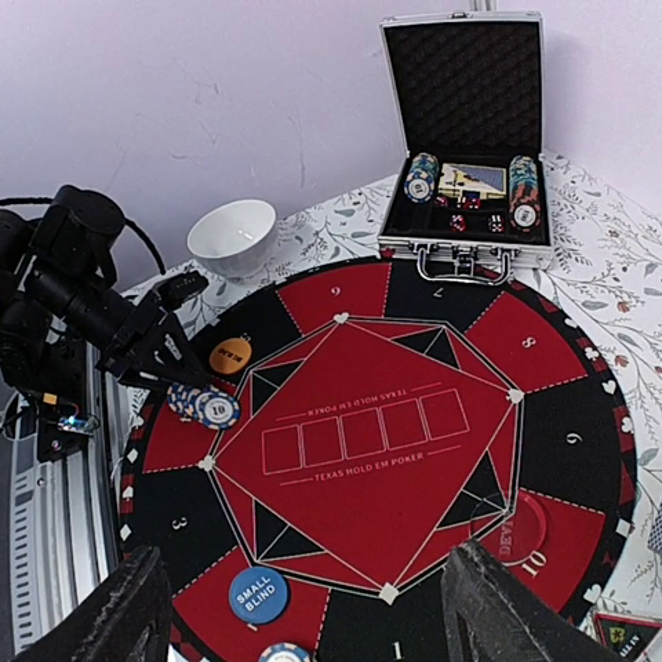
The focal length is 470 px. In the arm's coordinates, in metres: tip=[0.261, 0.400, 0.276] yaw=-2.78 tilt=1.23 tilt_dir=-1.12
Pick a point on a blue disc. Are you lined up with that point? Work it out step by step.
Blue disc: pixel (259, 589)
Going straight down, the gripper lands at: (394, 652)
Error right in the image ≈ -0.100 m
Error up in the image ≈ 0.057 m
Image right, in the arm's axes = (cos(yaw), sin(yaw)) = (cos(-2.78), sin(-2.78)) = (-0.935, -0.354)
Image up, in the arm's axes = (-sin(yaw), cos(yaw)) = (0.354, -0.935)
Move = error right × image right + error up × image up = -0.100 × (-0.935, -0.354) + 0.057 × (0.354, -0.935) = (0.114, -0.018) m
Goal = tip + move = (0.261, 0.400) + (0.114, -0.018) = (0.375, 0.382) m
Distance to move = √(0.114² + (-0.018)²) = 0.115 m
Lined up (within 0.02 m)? 0.115 ≥ 0.02, so no
